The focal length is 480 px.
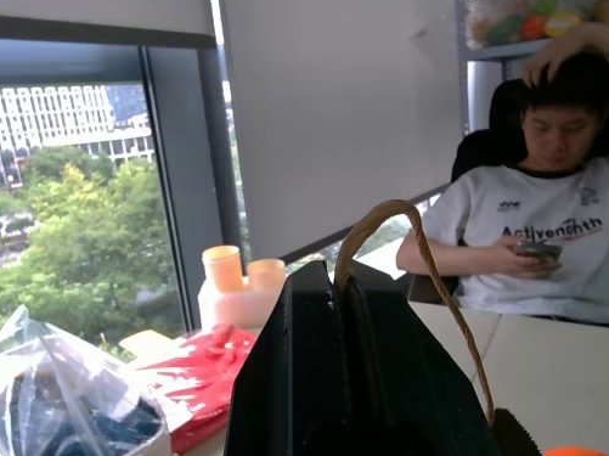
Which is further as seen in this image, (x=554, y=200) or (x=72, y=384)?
(x=554, y=200)

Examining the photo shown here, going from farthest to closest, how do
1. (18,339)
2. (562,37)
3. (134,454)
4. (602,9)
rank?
1. (602,9)
2. (562,37)
3. (18,339)
4. (134,454)

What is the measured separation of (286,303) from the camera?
78 mm

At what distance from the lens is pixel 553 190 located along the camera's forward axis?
100.6cm

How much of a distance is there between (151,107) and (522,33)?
1.011 meters

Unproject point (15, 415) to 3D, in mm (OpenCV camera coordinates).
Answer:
(-223, 145, 350)

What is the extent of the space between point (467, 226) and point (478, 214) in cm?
3.5

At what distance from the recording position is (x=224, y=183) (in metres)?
1.046

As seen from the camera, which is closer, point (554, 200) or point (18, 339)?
point (18, 339)

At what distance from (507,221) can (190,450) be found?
31.67 inches

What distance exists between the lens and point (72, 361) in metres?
0.425

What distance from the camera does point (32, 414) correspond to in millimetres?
350

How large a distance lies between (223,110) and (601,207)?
798 mm

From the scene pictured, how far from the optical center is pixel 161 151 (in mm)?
1073

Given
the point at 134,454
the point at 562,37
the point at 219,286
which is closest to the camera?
the point at 134,454

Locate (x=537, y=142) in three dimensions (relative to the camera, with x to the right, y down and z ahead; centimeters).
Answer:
(46.5, -17.0, 97.8)

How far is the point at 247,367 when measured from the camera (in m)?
0.070

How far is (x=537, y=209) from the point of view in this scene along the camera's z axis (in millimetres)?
1002

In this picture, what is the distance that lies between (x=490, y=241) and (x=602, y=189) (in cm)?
24.4

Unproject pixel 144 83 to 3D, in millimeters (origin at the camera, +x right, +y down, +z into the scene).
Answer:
(-345, -311, 1024)

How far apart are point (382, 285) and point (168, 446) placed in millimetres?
327

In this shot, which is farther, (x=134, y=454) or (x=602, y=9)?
(x=602, y=9)

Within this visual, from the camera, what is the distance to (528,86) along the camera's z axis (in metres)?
0.976
